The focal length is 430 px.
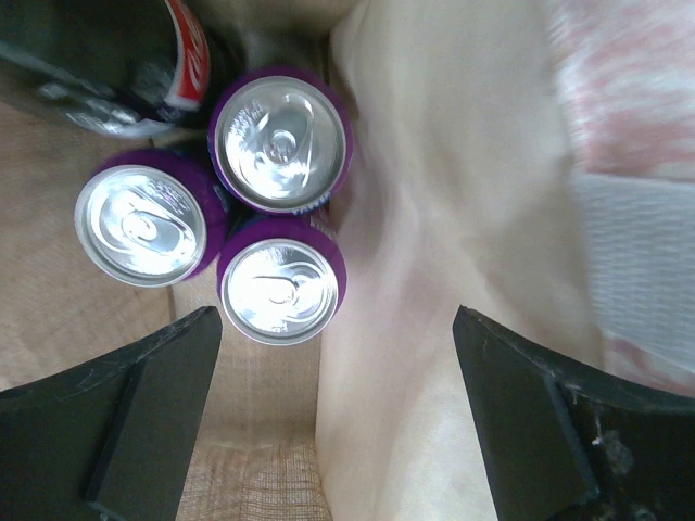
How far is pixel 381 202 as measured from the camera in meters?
0.23

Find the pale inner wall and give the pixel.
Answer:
(433,216)

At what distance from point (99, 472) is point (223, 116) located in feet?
0.44

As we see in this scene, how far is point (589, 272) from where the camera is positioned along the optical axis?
3.45 inches

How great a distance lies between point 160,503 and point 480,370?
0.299 ft

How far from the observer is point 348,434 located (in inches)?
10.48

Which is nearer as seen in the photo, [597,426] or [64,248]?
[597,426]

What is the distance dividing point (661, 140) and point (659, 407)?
4.0 centimetres

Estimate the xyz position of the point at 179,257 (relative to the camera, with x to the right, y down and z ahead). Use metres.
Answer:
(-0.072, -0.003, 0.188)

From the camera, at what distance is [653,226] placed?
71 millimetres

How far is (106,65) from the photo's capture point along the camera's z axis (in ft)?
0.36

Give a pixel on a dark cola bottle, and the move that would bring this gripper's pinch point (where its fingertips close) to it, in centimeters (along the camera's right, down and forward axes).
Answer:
(141,53), offset (-5.5, -7.8, -2.9)

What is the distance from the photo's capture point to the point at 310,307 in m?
0.20

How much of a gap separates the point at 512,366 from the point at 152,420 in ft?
0.28

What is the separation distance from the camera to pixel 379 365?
23.6 cm

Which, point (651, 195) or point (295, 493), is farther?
point (295, 493)

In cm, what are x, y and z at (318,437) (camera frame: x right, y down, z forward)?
(-1.8, 13.7, 33.6)

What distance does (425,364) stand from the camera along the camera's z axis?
0.621ft

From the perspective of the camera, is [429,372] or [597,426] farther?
[429,372]
